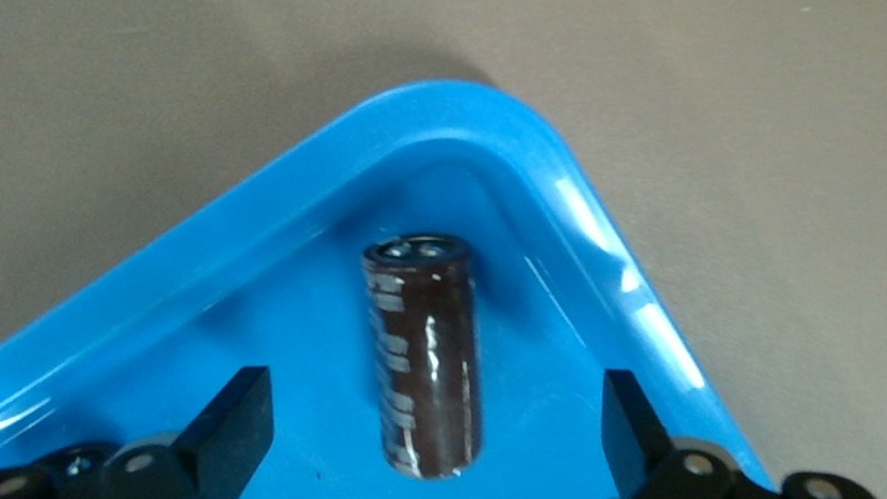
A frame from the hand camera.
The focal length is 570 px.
Input: How far is the electrolytic capacitor displaced sideways from the gripper fingers?
Output: 0.002 m left
Input: Depth estimate for the electrolytic capacitor, please.
(1) 0.233 m (2) 0.090 m (3) 0.145 m (4) 0.375 m
Output: (3)
Input: Operator here: in the gripper camera, should I jog up or down to aim at the electrolytic capacitor?
(1) down (2) up
Output: (2)
